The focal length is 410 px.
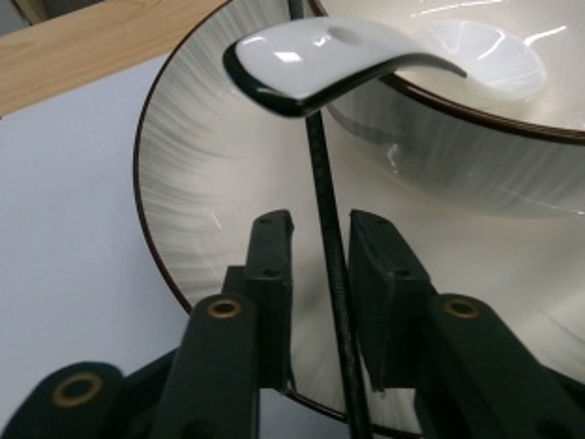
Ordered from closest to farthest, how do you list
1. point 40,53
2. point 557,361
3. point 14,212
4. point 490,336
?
1. point 490,336
2. point 557,361
3. point 14,212
4. point 40,53

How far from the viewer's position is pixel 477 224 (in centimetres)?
13.5

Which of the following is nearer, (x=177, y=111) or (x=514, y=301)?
(x=514, y=301)

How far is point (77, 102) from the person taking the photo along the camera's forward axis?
182mm

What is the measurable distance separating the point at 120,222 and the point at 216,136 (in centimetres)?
4.8

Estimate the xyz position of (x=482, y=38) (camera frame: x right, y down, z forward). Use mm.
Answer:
(65, -62, 140)

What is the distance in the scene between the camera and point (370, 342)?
0.078 meters

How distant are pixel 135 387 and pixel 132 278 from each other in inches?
3.30

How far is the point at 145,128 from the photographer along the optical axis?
13.1 cm

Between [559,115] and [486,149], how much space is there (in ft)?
0.252

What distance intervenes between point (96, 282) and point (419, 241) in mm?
111

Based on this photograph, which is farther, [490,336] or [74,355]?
[74,355]

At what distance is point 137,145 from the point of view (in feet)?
0.415

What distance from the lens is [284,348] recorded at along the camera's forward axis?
7.6 centimetres

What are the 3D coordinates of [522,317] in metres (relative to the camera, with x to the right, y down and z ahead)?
(0.067, 0.029, 0.120)

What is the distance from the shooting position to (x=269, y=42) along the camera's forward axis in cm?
6.3

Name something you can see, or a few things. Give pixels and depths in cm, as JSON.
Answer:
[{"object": "bowl", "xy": [535, 100], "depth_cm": 13.6}, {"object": "thin black chopstick", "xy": [336, 278], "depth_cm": 8.9}, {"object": "plate", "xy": [190, 184], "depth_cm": 13.6}]

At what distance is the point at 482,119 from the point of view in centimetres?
7.3
